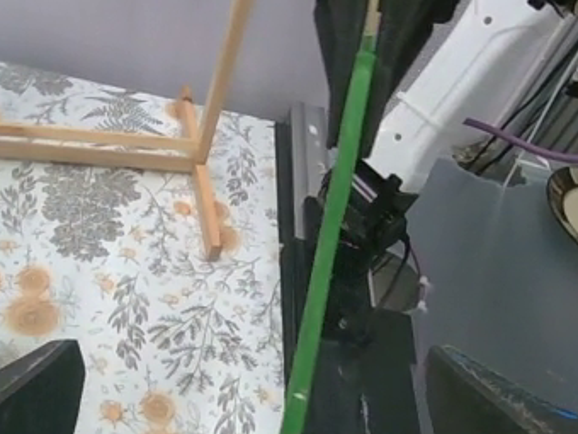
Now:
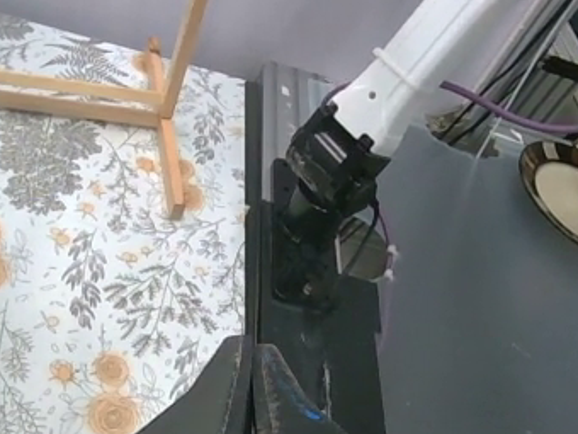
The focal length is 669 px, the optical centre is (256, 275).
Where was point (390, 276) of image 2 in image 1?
[423, 308]
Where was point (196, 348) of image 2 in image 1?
[237, 384]
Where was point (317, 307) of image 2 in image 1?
[353, 340]
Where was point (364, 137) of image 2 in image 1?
[393, 176]
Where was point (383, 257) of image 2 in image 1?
[415, 289]
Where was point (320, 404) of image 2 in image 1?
on the gripper
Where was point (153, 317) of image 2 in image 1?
[196, 356]
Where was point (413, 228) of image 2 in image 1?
[444, 259]
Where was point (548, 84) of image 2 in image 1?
[572, 108]
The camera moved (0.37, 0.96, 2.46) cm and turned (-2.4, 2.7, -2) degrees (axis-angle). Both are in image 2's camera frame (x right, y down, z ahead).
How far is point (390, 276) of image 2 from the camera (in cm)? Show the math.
Same point in image 1: (423, 308)
Lens distortion: small
With the camera's turn undone = (423, 308) rotated by (2.4, -2.7, 2) degrees = (389, 285)
Disparity in y = 285 - 276 = 9 px, too small to triangulate
Estimated depth ≈ 72.2 cm
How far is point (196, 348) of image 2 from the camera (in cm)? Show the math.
Same point in image 1: (237, 384)
Lens distortion: small
With the camera's turn undone = (237, 384) rotated by (2.4, -2.7, 2) degrees = (202, 354)
Disparity in x = 202 - 196 = 6 px, too small to triangulate
Estimated depth ≈ 58.8 cm
